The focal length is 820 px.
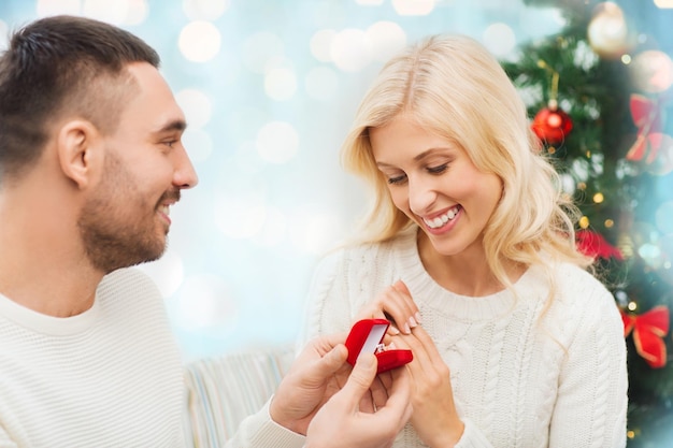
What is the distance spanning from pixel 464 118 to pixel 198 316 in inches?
55.3

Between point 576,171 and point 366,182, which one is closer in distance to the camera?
point 366,182

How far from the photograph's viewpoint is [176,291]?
2613 millimetres

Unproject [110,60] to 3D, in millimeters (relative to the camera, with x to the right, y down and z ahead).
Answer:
(-347, -251, 1253)

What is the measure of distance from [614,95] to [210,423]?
1437 mm

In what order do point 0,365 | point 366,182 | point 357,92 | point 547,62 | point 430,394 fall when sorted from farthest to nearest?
point 357,92 > point 547,62 > point 366,182 > point 430,394 > point 0,365

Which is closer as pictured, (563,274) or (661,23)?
(563,274)

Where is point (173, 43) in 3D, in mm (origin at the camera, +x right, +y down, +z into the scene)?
(-509, -564, 2551)

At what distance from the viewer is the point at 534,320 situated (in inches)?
65.9

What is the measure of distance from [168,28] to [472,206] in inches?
54.4

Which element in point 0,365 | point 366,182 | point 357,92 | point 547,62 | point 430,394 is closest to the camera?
point 0,365

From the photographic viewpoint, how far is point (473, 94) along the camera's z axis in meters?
1.56

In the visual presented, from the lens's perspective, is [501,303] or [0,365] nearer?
[0,365]

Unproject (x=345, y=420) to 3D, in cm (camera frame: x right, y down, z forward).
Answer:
(1, 31, 128)

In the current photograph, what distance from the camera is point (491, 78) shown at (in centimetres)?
161

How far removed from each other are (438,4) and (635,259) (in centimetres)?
115

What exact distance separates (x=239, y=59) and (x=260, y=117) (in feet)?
0.65

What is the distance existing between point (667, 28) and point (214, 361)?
180cm

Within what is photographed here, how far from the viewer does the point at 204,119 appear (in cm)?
262

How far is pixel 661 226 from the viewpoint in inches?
94.5

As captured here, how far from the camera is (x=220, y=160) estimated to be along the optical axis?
104 inches

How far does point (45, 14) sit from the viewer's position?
7.55 feet

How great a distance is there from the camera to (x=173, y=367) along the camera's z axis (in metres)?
1.51
